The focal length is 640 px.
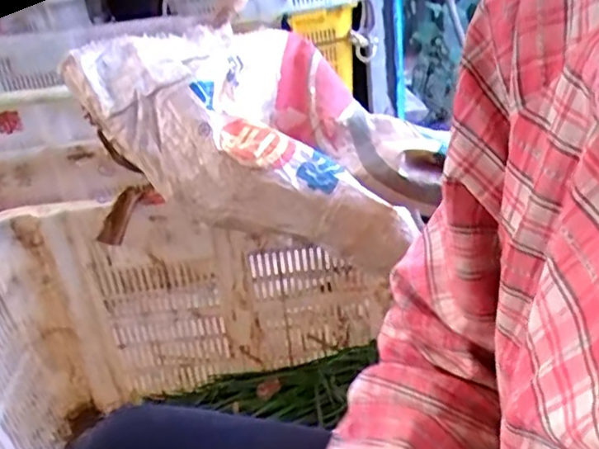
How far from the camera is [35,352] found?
2.987 feet

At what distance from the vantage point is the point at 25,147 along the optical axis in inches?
42.94

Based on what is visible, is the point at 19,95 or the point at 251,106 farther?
the point at 19,95

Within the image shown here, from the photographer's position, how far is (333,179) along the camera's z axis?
71.5 centimetres

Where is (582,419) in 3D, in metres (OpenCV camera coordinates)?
(0.086, 0.059, 0.194)

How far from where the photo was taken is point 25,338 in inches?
35.94

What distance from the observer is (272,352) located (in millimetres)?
998

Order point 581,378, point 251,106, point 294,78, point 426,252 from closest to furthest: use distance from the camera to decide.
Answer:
1. point 581,378
2. point 426,252
3. point 251,106
4. point 294,78

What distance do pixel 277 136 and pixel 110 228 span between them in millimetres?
275

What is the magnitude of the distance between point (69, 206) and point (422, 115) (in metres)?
1.242

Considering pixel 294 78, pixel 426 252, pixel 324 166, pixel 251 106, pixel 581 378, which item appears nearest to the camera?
pixel 581 378

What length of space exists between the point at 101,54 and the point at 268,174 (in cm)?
27.7

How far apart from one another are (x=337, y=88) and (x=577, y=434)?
70.9cm

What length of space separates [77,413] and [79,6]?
3.248 ft

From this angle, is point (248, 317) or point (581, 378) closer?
point (581, 378)

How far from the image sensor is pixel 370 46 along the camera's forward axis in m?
1.576

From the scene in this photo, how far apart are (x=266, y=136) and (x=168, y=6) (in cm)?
82.7

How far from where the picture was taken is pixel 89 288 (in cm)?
91.2

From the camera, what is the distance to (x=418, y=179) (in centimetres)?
73.1

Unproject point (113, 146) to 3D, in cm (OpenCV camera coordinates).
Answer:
(-24.2, -10.1, 83.2)

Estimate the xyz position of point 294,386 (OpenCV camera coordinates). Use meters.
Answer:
(-0.007, 0.234, 0.924)

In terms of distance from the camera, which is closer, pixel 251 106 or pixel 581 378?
pixel 581 378

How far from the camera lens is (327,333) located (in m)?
0.988
